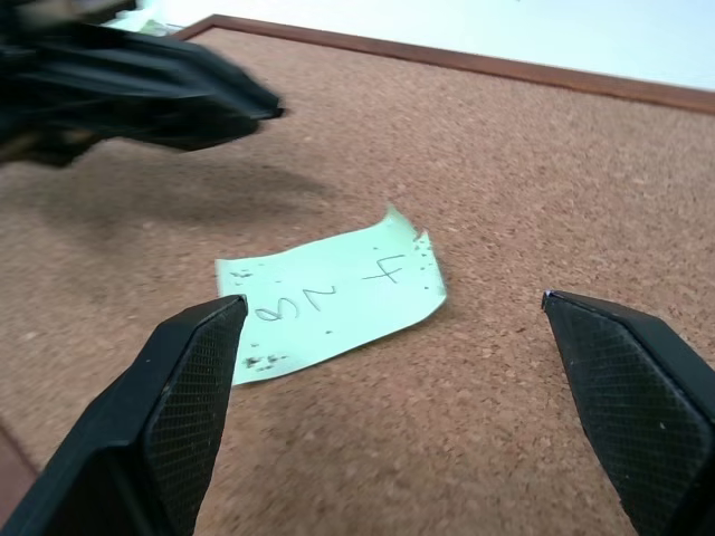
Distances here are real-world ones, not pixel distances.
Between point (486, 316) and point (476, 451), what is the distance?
4.1 cm

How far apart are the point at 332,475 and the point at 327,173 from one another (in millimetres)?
125

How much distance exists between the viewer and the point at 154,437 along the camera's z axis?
0.059 m

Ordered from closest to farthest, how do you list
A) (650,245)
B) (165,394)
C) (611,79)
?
(165,394), (650,245), (611,79)

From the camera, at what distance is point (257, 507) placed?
10.3cm

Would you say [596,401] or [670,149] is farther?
[670,149]

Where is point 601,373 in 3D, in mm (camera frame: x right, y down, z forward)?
(45, 19, 78)

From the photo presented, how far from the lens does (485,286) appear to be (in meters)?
0.140

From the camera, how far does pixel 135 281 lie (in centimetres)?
16.0

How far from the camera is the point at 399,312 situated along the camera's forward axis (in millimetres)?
136

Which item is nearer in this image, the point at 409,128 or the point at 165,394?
the point at 165,394

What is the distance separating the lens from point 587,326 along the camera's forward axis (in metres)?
0.082

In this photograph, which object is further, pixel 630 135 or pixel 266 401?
pixel 630 135

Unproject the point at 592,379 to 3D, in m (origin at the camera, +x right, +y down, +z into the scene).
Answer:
(0.044, 0.020, 0.080)

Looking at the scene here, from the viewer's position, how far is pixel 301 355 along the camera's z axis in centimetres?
13.0

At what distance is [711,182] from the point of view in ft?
0.526

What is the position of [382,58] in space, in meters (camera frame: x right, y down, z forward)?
(0.018, -0.128, 0.265)

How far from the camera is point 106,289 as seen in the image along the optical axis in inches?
6.26

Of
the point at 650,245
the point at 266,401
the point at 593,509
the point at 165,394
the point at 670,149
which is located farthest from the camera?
the point at 670,149

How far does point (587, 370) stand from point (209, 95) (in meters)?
0.124

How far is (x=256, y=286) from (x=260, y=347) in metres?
0.026

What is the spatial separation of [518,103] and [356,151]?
0.085m

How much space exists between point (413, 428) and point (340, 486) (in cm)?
2.3
